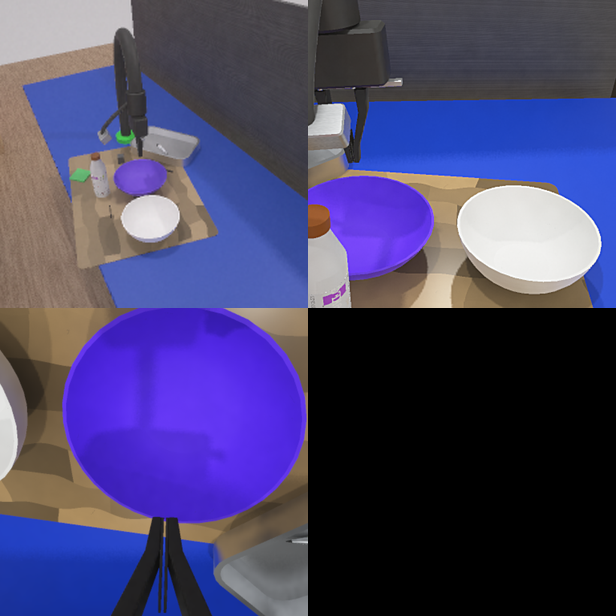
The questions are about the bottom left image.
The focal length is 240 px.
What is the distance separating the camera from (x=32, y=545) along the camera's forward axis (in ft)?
1.31

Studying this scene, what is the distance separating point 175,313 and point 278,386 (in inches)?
3.53

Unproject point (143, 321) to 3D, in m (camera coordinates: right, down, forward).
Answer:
(-0.007, -0.095, 0.156)

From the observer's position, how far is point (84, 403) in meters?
0.20

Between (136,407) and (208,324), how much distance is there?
9.9cm

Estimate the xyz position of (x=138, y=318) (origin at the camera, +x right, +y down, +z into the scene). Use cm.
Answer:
(-1.0, -9.3, 15.2)

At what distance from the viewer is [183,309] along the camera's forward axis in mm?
141

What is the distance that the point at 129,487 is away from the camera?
24.9 cm

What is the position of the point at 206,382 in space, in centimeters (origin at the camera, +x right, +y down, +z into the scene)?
(4.6, -6.9, 20.3)

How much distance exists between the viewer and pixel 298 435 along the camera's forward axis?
0.17 meters

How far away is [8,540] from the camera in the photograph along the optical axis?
402mm

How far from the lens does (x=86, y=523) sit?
343mm

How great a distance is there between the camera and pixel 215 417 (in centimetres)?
21.9

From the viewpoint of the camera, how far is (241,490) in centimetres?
22.5
